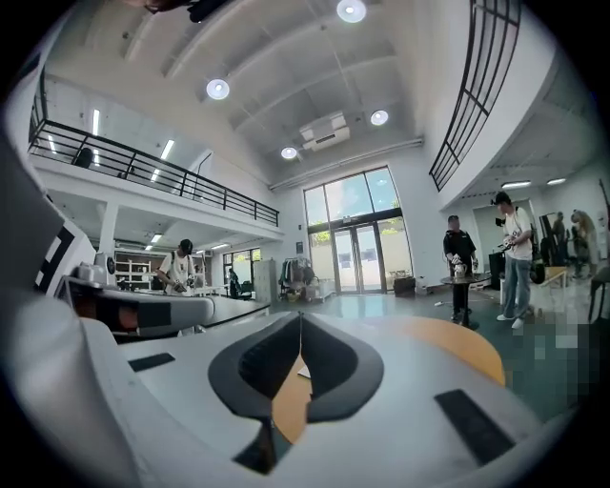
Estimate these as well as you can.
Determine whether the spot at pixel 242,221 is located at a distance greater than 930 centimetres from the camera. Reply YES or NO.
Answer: NO.
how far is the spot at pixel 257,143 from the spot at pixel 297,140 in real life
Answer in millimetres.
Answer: 1367 millimetres.
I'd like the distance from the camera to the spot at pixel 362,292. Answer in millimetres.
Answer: 4122 millimetres.
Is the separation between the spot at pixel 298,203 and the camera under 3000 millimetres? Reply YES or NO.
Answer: NO.
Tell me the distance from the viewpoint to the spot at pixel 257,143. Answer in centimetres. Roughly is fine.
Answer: 422 centimetres.
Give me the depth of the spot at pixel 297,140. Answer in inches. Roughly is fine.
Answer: 169 inches.
